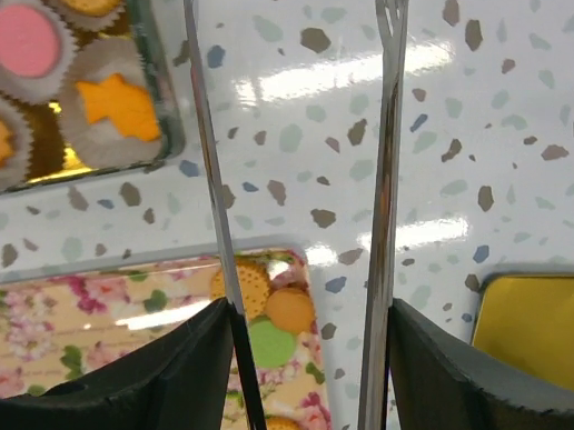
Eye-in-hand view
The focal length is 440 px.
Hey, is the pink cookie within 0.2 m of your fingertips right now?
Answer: no
